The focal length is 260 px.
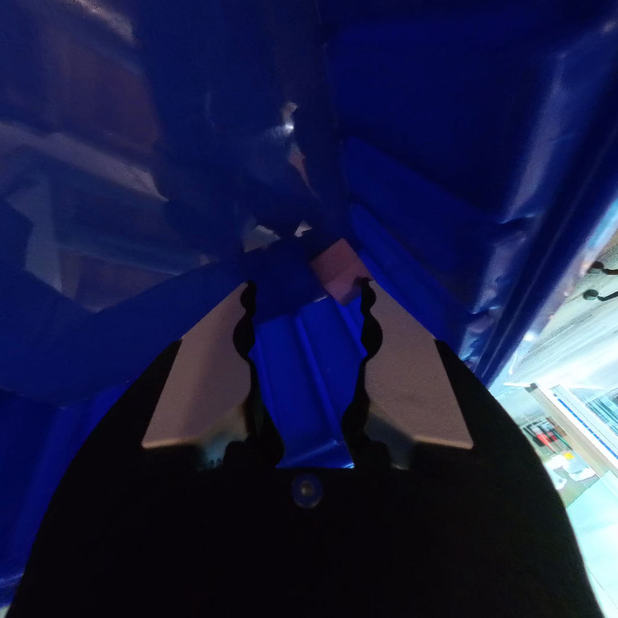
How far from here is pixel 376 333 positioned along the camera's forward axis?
3.81 inches

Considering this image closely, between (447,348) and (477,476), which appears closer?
(477,476)

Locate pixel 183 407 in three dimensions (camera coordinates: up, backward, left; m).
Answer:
(-0.026, -0.068, 0.033)

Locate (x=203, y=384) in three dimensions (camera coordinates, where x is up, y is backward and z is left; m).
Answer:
(-0.022, -0.075, 0.030)

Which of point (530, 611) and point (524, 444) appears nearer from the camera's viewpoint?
point (530, 611)

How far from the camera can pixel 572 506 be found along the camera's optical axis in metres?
2.450

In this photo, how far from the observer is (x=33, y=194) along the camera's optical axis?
3.93 inches

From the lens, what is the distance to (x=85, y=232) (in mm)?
114

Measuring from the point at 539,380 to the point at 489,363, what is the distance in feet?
13.306

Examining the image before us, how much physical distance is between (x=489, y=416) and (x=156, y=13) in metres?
0.148

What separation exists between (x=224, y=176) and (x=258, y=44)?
0.148 ft

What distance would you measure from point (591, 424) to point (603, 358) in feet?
3.085

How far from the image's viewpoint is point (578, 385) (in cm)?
350.2

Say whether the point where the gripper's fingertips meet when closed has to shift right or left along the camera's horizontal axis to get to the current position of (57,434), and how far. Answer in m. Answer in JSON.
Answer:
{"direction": "left", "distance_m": 0.168}

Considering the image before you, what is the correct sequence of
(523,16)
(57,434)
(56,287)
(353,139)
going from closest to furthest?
(523,16)
(353,139)
(56,287)
(57,434)

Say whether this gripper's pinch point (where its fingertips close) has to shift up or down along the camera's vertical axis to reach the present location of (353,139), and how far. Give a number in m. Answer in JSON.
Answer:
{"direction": "up", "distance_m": 0.053}

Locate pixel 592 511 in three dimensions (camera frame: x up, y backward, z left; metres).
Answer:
(-1.807, -2.316, -2.534)

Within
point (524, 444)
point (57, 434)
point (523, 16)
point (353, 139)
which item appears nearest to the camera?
point (523, 16)

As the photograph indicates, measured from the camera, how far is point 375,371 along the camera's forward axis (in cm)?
7.9

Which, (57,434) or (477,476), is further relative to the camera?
(57,434)

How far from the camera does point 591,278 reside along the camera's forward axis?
1.530 m

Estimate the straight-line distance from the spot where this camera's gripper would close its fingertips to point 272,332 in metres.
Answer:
0.049

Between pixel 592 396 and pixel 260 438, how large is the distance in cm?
552.7

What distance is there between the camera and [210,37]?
84 millimetres

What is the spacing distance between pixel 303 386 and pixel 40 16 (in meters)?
0.165

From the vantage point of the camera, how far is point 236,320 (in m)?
0.100

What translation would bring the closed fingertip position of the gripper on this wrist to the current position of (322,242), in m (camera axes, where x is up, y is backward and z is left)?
(0.023, -0.001, -0.008)
